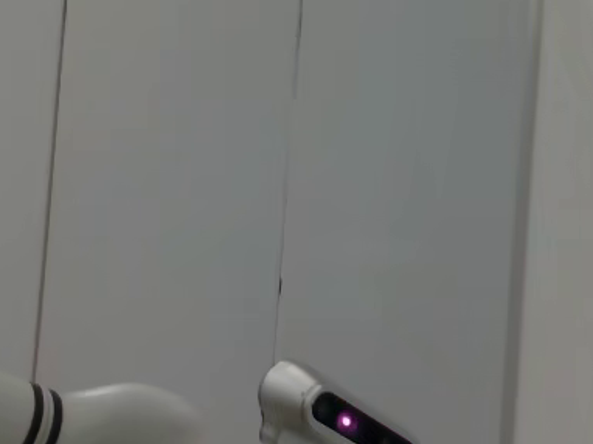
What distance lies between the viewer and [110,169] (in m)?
1.398

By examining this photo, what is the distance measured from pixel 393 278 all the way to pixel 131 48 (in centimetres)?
50.4

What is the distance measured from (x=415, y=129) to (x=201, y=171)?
1.046 ft

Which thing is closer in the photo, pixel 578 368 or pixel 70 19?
pixel 578 368

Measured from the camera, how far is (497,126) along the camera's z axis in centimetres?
136.9

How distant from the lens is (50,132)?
1.404 metres

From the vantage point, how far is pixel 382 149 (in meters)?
1.378

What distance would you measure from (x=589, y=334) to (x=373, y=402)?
1.339ft

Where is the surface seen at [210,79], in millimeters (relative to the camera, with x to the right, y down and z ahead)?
(-124, -205, 1394)

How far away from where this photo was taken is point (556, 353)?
1.162m

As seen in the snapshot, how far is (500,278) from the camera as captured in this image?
1365 mm

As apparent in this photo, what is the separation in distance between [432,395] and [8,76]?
76.7 cm

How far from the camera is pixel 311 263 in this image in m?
1.381

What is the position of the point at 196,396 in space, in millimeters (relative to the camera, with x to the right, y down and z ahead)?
(-147, 257, 1386)

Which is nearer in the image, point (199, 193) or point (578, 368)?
point (578, 368)

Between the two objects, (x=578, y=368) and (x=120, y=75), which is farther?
(x=120, y=75)

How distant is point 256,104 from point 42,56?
12.26 inches

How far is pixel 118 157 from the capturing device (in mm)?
1398

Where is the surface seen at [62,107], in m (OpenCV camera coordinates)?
(-0.334, -0.163, 1.404)

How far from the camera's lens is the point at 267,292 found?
54.47 inches

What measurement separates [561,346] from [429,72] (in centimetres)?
46.1
